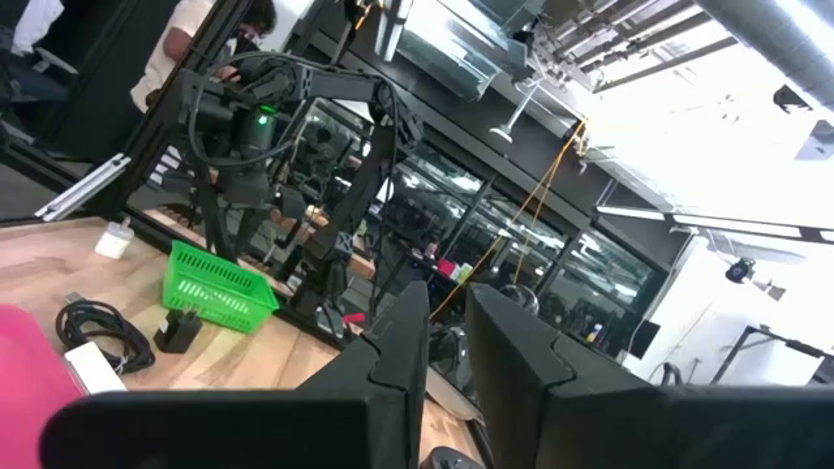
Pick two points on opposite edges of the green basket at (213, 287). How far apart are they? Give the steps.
True span ≈ 15.2 cm
Opposite edges: (166, 271), (278, 308)
Span in the image = sqrt((278 - 166)^2 + (308 - 271)^2) = 118 px
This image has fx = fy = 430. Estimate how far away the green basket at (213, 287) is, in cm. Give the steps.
Distance from the camera = focal length * true span / span in the image = 430 * 15.2 / 118 = 55.4 cm
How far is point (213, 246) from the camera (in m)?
0.662
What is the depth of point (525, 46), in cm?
322.7
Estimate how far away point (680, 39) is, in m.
2.826
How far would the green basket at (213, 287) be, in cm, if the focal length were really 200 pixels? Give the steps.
Distance from the camera = focal length * true span / span in the image = 200 * 15.2 / 118 = 25.8 cm
